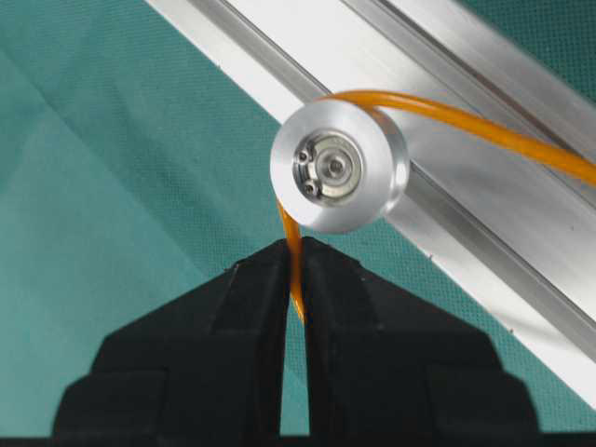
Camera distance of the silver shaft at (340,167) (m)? Roughly 0.144 m from the viewpoint.
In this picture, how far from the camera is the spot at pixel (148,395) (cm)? Depth: 7.0 cm.
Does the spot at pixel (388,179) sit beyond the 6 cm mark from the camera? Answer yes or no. Yes.
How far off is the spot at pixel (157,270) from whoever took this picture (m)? Close to 0.273 m.
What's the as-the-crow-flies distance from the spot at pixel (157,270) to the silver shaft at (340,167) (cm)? approx 15.2 cm
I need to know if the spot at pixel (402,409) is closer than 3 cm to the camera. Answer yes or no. No.
